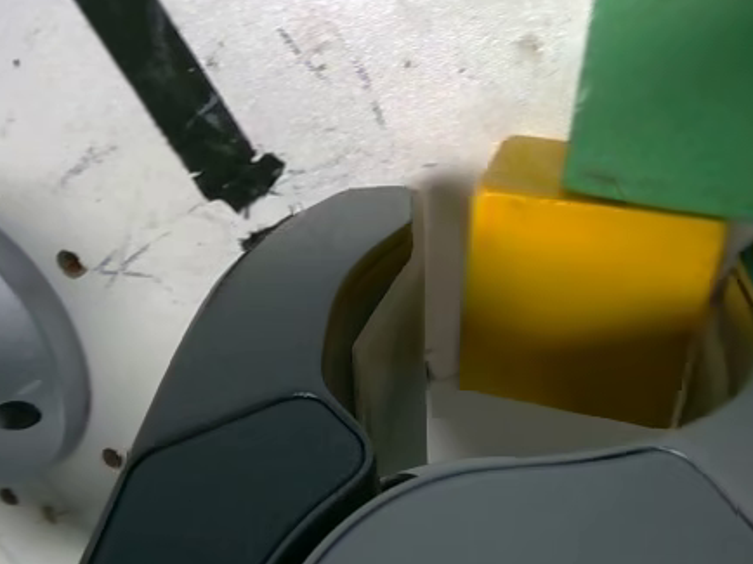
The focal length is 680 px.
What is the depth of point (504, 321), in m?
0.111
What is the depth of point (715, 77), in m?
0.090
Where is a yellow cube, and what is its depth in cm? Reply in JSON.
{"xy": [587, 292], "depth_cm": 10.5}
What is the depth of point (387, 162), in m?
0.149
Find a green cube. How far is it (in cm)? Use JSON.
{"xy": [741, 40], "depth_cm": 8.8}
